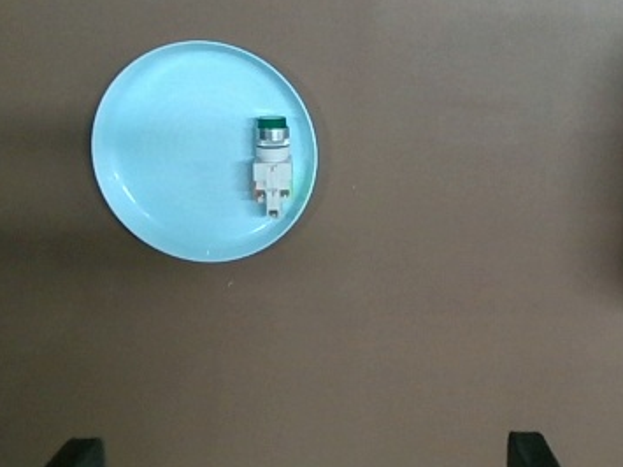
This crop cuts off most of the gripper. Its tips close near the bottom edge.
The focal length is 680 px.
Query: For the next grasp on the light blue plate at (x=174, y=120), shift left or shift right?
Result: left
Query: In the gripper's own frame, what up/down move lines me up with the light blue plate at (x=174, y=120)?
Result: 8.7 cm up
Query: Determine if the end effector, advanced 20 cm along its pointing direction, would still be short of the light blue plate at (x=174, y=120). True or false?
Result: true
